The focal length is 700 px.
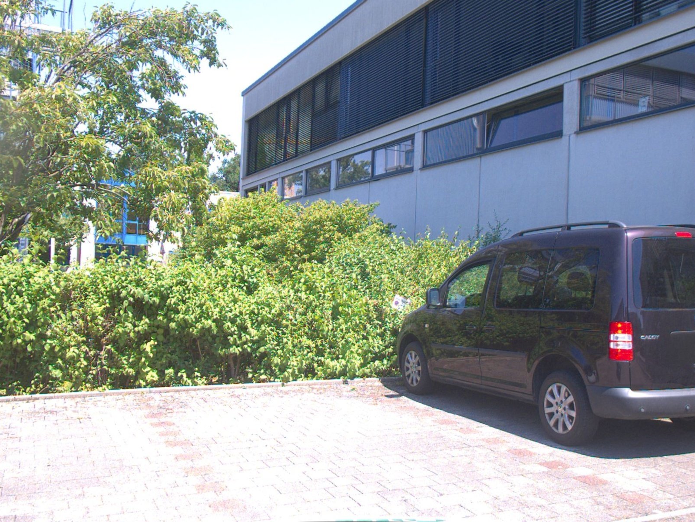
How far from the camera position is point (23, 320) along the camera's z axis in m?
7.54

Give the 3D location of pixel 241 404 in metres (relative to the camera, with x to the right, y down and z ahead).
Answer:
(-1.15, 1.47, 7.59)

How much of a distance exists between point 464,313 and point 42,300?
15.0 feet

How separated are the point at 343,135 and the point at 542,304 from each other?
17217 millimetres

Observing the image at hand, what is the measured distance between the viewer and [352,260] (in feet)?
42.2

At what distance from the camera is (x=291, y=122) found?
94.0 feet

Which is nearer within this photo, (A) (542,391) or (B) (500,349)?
(A) (542,391)

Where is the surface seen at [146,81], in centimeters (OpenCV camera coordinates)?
(-324, -275, 1131)

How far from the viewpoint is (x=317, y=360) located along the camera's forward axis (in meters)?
9.30

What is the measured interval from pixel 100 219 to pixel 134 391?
368 centimetres

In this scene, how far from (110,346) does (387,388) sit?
3405mm

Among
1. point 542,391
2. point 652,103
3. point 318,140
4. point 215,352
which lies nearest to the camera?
point 542,391

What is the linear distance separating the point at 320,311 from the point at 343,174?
14.7 m

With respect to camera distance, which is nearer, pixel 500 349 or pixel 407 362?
pixel 500 349

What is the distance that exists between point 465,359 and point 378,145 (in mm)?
13701

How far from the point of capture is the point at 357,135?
22639 millimetres

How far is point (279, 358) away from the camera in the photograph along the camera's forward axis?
29.1 feet

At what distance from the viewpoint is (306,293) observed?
942 centimetres

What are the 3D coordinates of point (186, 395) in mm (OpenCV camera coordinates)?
(-1816, 1435, 7909)

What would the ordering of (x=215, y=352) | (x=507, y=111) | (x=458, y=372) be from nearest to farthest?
(x=458, y=372) → (x=215, y=352) → (x=507, y=111)

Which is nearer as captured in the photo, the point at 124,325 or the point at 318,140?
the point at 124,325

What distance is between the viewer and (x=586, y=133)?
12.7 m

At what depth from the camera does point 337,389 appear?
8640 mm
